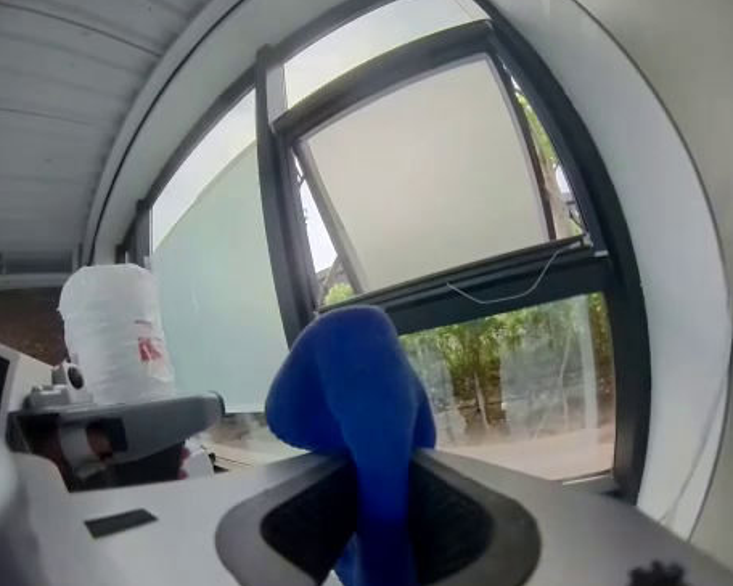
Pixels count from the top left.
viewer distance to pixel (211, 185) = 114.7 cm
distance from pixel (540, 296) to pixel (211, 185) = 150.0 cm
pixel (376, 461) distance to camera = 7.6 cm
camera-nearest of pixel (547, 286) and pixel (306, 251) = pixel (547, 286)
